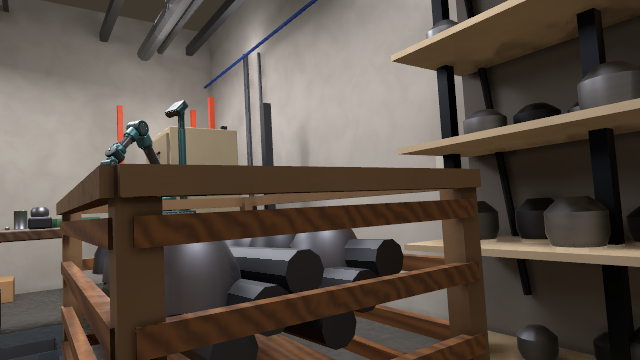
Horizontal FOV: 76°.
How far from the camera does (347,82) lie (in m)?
3.480

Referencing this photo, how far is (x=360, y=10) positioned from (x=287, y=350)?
264.4 centimetres

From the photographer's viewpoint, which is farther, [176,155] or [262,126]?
[262,126]

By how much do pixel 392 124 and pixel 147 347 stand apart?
2.628m

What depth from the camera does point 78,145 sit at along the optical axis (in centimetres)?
507.9

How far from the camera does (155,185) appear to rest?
0.649 m

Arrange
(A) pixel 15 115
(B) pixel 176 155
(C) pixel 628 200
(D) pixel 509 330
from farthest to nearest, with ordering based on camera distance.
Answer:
(A) pixel 15 115 > (B) pixel 176 155 > (D) pixel 509 330 > (C) pixel 628 200

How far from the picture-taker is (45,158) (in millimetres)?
4875

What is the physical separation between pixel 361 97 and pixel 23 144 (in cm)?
402.1

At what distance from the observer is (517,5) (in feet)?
4.857

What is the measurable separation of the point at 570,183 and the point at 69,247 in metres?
2.198

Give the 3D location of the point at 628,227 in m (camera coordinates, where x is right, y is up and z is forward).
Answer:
(1.167, -0.180, 1.566)

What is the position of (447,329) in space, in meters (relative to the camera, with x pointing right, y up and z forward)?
(0.369, -0.432, 1.197)

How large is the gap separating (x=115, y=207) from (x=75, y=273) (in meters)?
0.892

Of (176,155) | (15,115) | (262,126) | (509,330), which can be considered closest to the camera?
(509,330)

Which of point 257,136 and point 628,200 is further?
point 257,136

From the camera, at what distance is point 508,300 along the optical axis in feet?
6.817

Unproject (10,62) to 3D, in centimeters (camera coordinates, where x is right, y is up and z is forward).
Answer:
(-356.3, 135.2, 476.4)

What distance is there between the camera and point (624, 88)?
1339 mm

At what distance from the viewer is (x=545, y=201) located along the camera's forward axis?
182.4cm

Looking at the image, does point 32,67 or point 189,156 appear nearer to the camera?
point 189,156

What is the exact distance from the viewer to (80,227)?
1.021m

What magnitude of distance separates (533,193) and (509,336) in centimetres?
72.5
